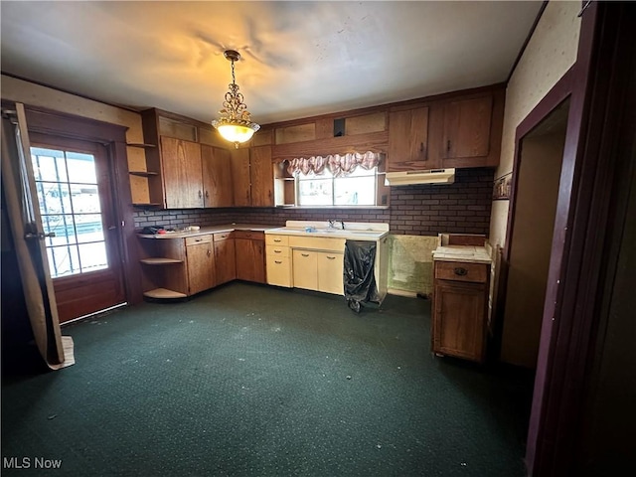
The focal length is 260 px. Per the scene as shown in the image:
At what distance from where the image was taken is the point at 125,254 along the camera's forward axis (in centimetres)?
329

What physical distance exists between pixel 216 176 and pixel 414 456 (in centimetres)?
414

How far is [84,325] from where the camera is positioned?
110 inches

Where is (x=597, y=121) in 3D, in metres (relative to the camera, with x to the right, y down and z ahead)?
(1.01, -0.42, 0.92)

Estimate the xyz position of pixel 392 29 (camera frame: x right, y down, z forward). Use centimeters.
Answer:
(52, -146, 179)

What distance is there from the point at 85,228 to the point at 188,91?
199 centimetres

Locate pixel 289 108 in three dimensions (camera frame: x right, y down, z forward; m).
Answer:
(-0.37, -1.71, 3.38)

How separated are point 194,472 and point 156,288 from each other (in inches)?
115

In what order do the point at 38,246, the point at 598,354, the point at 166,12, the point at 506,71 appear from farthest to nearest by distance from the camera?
the point at 506,71
the point at 38,246
the point at 166,12
the point at 598,354

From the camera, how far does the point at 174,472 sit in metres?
1.27

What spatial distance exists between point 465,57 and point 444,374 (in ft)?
8.48

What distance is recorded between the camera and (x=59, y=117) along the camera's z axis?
8.71ft

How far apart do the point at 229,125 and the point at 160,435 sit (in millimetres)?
2293

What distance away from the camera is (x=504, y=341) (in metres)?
2.04

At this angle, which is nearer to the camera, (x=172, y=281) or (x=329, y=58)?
(x=329, y=58)

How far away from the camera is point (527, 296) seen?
75.6 inches

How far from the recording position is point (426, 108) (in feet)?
9.75

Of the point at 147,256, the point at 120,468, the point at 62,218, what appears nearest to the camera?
the point at 120,468

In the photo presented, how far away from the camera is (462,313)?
2004 millimetres

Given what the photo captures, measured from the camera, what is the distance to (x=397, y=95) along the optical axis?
296cm

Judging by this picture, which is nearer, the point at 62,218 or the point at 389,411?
the point at 389,411

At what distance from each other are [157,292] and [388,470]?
11.1 feet

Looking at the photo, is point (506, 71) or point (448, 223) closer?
point (506, 71)
